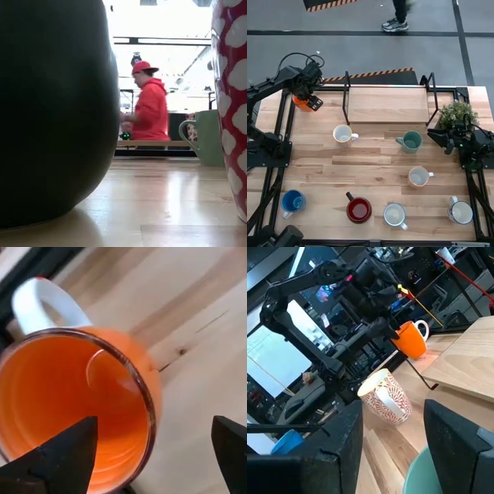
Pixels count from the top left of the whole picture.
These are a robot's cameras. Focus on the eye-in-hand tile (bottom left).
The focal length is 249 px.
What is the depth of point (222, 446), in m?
0.095
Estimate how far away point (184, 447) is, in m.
0.222
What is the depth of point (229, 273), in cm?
17.8
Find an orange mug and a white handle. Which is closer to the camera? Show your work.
Orange mug: at (73, 409), depth: about 19.4 cm
White handle: at (39, 309), depth: about 12.4 cm
Comparison: 12.4 < 19.4
Closer to the camera: white handle
